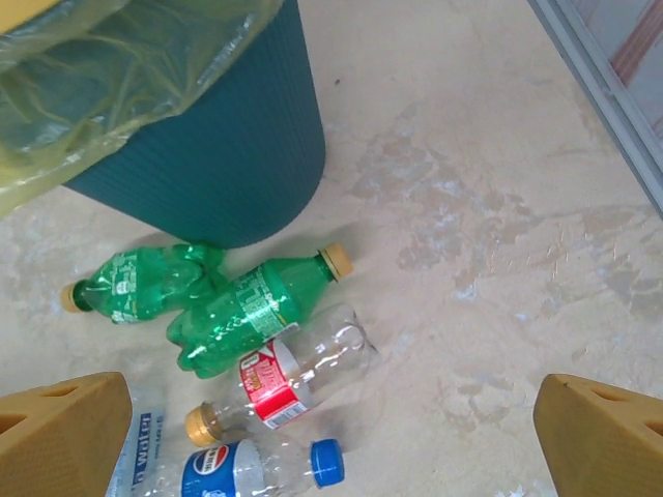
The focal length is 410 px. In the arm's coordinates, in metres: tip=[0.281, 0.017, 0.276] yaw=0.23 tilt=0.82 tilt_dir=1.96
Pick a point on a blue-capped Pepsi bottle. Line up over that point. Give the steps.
Blue-capped Pepsi bottle: pixel (265, 466)
Spot straight below the gripper: (387, 392)
Offset right in the picture ≈ -0.090 m
Offset up in the picture ≈ -0.053 m
Picture right, in the arm's axes = (cos(yaw), sin(yaw)) = (cos(0.23), sin(0.23)) = (0.974, 0.228)
Picture up, in the arm's axes = (-sin(yaw), cos(yaw)) = (-0.228, 0.974)
Move = offset right · picture right + offset up · picture up = -0.090 · (0.974, 0.228) + (-0.053) · (-0.228, 0.974) = (-0.076, -0.072) m
New position = tip + move = (0.281, 0.017) + (-0.076, -0.072) = (0.205, -0.055) m
Distance to move = √((-0.076)² + (-0.072)²) = 0.105 m
Lined up before moving (within 0.02 m)? 0.105 ≥ 0.02, so no
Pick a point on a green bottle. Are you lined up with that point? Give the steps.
Green bottle: pixel (277, 294)
Spot straight below the gripper: (387, 392)
Offset right in the picture ≈ -0.079 m
Offset up in the picture ≈ 0.072 m
Picture right, in the arm's axes = (cos(yaw), sin(yaw)) = (cos(0.23), sin(0.23)) = (0.974, 0.228)
Picture up, in the arm's axes = (-sin(yaw), cos(yaw)) = (-0.228, 0.974)
Move = offset right · picture right + offset up · picture up = -0.079 · (0.974, 0.228) + 0.072 · (-0.228, 0.974) = (-0.093, 0.052) m
New position = tip + move = (0.281, 0.017) + (-0.093, 0.052) = (0.188, 0.069) m
Distance to move = √((-0.093)² + 0.052²) = 0.107 m
Lined up (within 0.02 m)? 0.107 ≥ 0.02, so no
